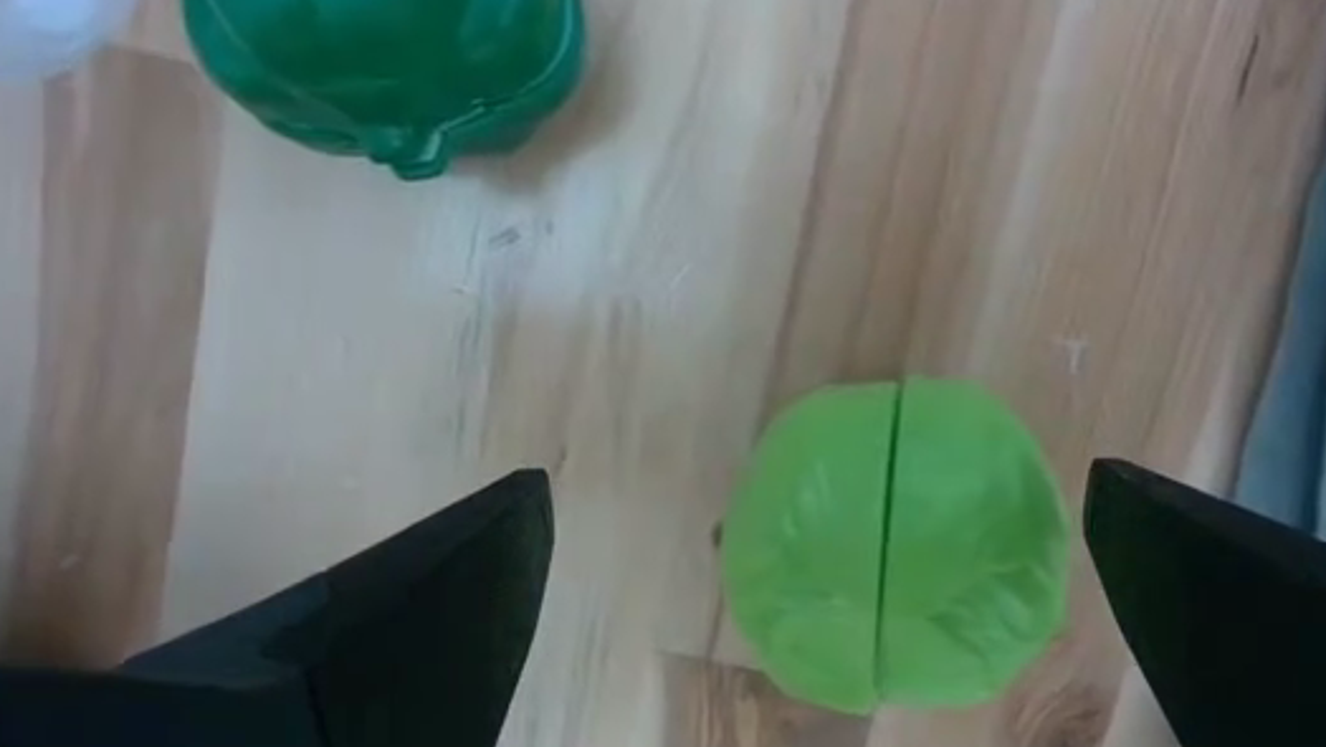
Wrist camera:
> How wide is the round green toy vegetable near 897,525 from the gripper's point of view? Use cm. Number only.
4.9
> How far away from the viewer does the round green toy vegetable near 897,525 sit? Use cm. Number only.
10.7
